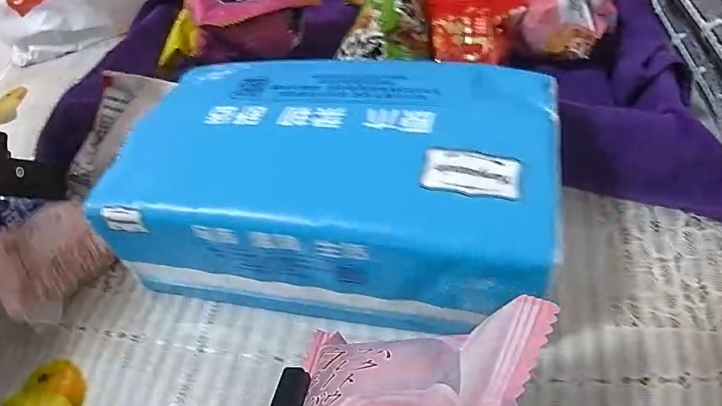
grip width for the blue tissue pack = 9.2 cm
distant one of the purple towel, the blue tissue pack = the purple towel
